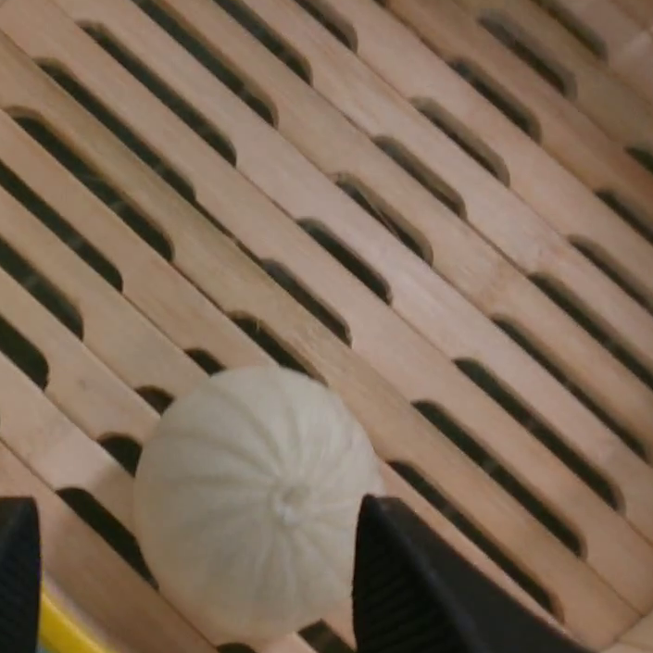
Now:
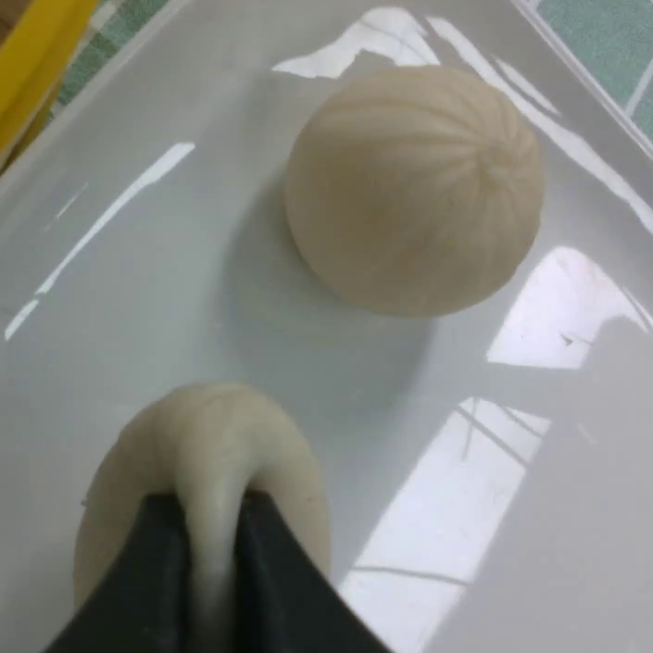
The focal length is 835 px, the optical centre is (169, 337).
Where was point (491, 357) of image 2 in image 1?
out of view
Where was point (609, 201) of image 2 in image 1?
out of view
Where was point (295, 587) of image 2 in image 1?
on the gripper
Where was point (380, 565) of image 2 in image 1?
out of view
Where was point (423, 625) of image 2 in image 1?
out of view
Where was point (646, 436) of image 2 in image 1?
out of view
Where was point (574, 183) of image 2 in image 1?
out of view
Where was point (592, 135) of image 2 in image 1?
out of view
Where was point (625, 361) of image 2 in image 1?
out of view
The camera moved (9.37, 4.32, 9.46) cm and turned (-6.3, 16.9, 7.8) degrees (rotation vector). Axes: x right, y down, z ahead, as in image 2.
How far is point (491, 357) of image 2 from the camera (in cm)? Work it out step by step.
Match in image 1: out of view, so can't triangulate
Depth ≈ 19.5 cm
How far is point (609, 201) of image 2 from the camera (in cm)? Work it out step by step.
Match in image 1: out of view, so can't triangulate
Depth ≈ 22.1 cm
